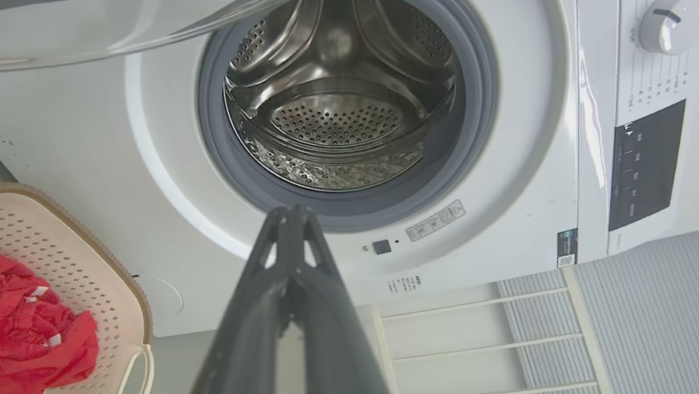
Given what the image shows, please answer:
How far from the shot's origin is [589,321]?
5.712 feet

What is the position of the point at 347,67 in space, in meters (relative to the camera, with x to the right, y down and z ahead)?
(-0.007, -0.271, 0.809)

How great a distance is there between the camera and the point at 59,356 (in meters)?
0.421

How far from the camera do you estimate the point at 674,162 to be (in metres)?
0.506

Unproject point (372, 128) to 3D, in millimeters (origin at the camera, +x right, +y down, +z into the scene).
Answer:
(49, -155, 882)

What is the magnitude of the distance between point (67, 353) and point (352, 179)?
44.2 centimetres

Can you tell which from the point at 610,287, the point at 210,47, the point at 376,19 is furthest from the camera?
the point at 610,287

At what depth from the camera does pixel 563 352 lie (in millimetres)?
1720

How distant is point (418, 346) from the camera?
76.45 inches

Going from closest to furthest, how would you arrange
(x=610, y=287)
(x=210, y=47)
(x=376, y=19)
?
(x=210, y=47) → (x=376, y=19) → (x=610, y=287)

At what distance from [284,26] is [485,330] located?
164.4 centimetres

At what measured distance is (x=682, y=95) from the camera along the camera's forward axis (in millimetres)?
459

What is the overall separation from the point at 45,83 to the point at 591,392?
2034 millimetres

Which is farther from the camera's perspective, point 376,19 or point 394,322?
point 394,322

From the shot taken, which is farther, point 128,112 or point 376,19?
point 376,19

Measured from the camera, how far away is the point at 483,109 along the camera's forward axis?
1.492 ft

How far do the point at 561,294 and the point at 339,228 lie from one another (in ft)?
5.179

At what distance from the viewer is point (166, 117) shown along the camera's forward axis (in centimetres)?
44.7

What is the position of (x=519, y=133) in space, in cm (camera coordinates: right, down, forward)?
(19.3, -7.3, 47.1)

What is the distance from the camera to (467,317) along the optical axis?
1911 millimetres

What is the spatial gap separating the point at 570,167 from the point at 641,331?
5.335ft

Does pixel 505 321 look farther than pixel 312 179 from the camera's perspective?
Yes

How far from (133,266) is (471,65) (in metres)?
0.549
